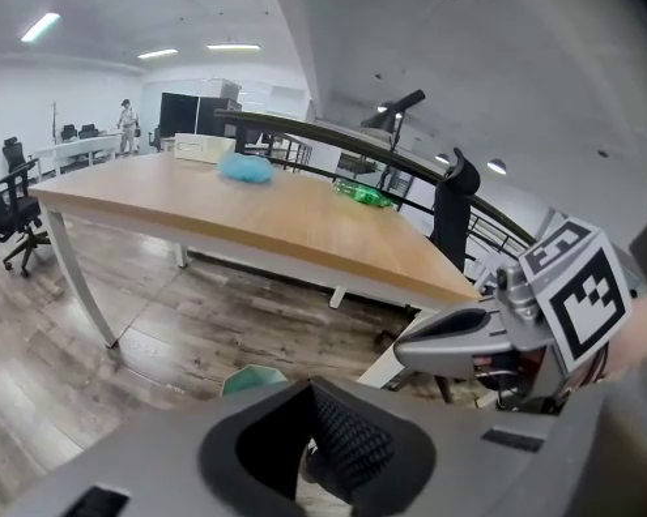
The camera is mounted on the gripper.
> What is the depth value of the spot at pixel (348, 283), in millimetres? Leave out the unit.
315
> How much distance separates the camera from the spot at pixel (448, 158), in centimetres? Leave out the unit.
529
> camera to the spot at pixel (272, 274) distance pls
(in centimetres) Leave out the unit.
131
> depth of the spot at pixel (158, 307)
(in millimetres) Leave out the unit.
806
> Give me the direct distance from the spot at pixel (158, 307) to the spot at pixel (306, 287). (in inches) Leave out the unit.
37
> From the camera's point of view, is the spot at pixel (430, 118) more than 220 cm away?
yes
